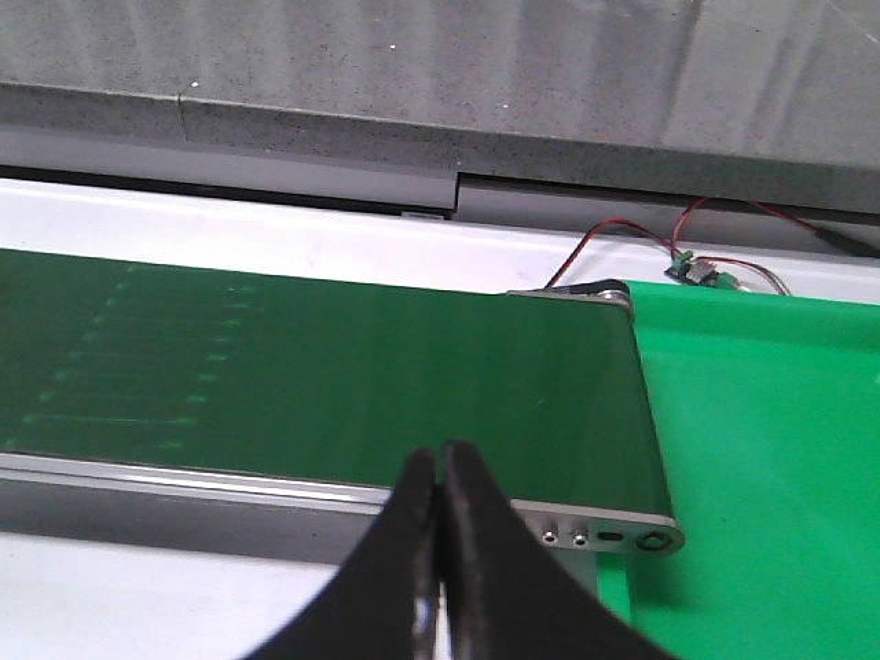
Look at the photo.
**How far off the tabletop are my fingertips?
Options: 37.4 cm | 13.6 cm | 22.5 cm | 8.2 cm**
22.5 cm

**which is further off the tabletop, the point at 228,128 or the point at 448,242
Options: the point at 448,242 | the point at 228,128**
the point at 228,128

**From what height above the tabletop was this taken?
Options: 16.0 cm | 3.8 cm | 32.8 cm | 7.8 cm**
32.8 cm

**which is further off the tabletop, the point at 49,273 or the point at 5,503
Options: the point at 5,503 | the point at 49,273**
the point at 49,273

